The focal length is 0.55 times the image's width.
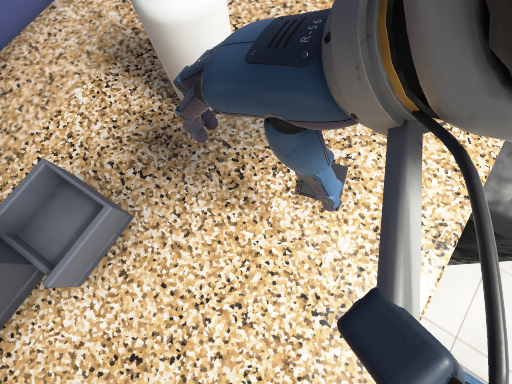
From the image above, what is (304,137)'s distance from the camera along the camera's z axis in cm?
15.1

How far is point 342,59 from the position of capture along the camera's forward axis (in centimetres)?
9.4

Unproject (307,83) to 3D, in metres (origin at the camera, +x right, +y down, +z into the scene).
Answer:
(0.022, -0.046, 0.121)

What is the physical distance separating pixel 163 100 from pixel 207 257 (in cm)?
23.1

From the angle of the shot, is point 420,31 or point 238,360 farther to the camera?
point 238,360

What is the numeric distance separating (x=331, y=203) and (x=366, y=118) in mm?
129

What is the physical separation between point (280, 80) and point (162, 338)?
309 millimetres

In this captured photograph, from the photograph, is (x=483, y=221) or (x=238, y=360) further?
(x=238, y=360)

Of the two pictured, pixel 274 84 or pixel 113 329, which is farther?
pixel 113 329

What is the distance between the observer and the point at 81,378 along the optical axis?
1.023 ft

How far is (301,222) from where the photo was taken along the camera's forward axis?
0.351 metres

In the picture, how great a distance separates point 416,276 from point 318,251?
26.3cm

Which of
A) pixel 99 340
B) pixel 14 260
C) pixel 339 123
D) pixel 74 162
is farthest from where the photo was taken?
pixel 74 162

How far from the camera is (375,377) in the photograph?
6.9 centimetres

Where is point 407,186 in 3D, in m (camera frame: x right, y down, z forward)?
(0.047, -0.002, 0.090)

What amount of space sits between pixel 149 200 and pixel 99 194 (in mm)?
57

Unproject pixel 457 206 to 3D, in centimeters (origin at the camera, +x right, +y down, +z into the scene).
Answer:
(24.4, 1.8, 34.8)

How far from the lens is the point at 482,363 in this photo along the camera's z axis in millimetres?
1084

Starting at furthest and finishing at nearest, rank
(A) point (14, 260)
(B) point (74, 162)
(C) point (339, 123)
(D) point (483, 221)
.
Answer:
(B) point (74, 162) > (A) point (14, 260) > (C) point (339, 123) > (D) point (483, 221)

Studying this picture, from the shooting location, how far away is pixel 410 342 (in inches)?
2.69

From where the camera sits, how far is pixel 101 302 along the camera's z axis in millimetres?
334

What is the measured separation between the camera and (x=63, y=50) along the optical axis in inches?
17.42

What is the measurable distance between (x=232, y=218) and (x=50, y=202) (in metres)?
0.227
